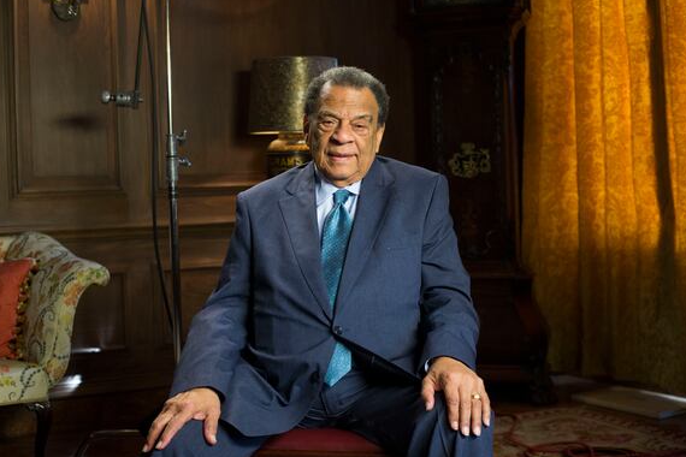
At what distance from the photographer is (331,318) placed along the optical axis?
7.73 feet

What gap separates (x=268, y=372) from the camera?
240 cm

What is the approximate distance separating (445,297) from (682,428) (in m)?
1.90

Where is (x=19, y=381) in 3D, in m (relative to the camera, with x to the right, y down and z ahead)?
(-1.02, 0.48, 3.35)

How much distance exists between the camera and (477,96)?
4.36 m

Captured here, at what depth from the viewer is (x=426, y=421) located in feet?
6.90

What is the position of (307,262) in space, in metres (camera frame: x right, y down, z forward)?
(-0.08, 0.08, 2.40)

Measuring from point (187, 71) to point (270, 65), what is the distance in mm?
511

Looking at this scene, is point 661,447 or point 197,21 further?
point 197,21

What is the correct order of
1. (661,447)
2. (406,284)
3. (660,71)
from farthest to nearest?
(660,71)
(661,447)
(406,284)

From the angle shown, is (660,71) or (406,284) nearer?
(406,284)

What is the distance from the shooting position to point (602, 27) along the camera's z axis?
4.49 meters

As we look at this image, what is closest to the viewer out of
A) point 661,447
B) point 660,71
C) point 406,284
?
point 406,284

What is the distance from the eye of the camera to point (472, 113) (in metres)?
4.36

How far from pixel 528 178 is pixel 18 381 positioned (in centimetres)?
250

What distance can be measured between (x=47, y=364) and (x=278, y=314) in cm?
132

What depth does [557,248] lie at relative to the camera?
4739 millimetres

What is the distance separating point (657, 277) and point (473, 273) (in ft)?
2.46

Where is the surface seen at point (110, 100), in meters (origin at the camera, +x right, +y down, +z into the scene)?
(-0.81, -0.44, 3.68)

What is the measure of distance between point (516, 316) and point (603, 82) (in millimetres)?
1071

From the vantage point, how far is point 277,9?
4511mm

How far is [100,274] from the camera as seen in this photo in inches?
138
